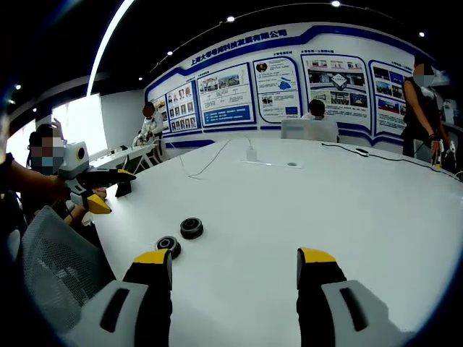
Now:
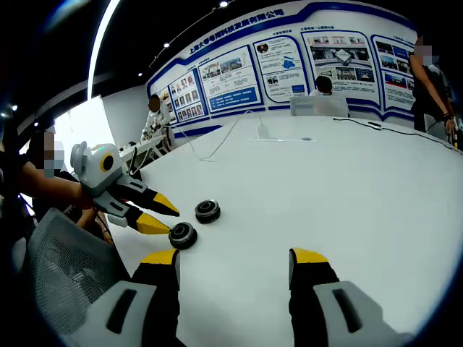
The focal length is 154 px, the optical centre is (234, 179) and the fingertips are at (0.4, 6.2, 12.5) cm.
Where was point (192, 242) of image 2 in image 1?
[176, 255]
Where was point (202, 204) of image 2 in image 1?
[187, 221]
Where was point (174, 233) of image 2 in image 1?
[160, 245]
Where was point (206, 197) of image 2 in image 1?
[191, 214]
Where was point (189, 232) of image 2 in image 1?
[174, 246]
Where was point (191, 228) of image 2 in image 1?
[176, 242]
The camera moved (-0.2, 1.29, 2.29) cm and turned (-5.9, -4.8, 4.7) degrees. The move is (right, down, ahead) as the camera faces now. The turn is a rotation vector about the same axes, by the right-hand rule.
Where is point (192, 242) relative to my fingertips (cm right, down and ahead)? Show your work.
In image 1: (176, 255)
Lens distortion: too large to triangulate
Depth ≈ 20.2 cm
Right of the camera ≈ -6.1 cm
Down from the camera ≈ 9.1 cm
Offset = (right, down, depth) − fingertips = (-6.1, 9.1, 20.2) − (0.4, 6.2, 12.5) = (-6.5, 2.9, 7.7) cm
Between the fingers? no
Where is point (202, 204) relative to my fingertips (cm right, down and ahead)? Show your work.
In image 1: (187, 221)
Lens distortion: small
Corrected for the turn = (187, 221) rotated by (5.9, 4.8, -4.7) degrees = (204, 207)
Parallax in y = 207 − 204 = 3 px, too small to triangulate
Depth ≈ 25.7 cm
Right of the camera ≈ -5.6 cm
Down from the camera ≈ 4.3 cm
Offset = (right, down, depth) − fingertips = (-5.6, 4.3, 25.7) − (0.4, 6.2, 12.5) = (-6.0, -1.9, 13.2) cm
Between the fingers? no
